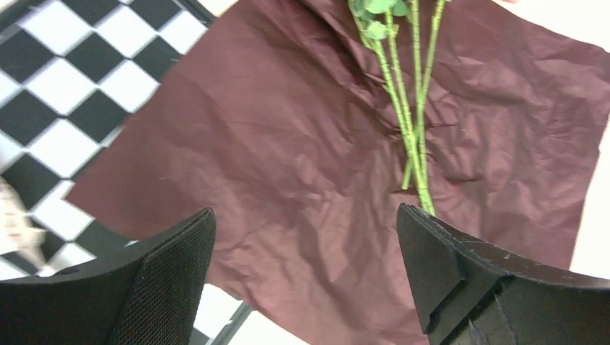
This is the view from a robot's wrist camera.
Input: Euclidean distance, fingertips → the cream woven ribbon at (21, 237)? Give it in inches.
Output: 9.2 in
